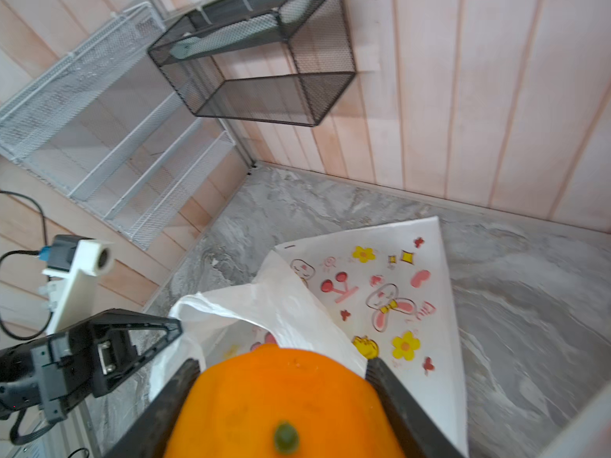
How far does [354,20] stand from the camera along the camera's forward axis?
37.3cm

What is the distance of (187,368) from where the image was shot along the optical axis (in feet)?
0.278

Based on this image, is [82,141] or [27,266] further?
[27,266]

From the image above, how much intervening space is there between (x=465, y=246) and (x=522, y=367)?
0.169 meters

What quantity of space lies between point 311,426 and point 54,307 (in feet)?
0.981

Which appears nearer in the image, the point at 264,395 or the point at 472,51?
the point at 264,395

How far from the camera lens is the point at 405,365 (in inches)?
14.31

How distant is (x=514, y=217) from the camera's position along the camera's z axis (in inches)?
17.68

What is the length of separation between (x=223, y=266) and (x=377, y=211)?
0.377 metres

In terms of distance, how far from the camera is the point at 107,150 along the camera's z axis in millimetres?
492

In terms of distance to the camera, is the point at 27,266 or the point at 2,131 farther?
the point at 27,266

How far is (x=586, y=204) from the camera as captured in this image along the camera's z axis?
0.407 m

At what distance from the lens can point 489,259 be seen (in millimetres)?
428

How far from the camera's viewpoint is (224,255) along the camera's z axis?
647mm

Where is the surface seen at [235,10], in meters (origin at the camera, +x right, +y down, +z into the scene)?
(-0.110, -0.317, 0.394)

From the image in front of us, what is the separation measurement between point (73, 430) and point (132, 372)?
51.4cm

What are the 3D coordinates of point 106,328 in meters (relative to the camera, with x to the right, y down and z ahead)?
(-0.192, 0.089, 0.237)
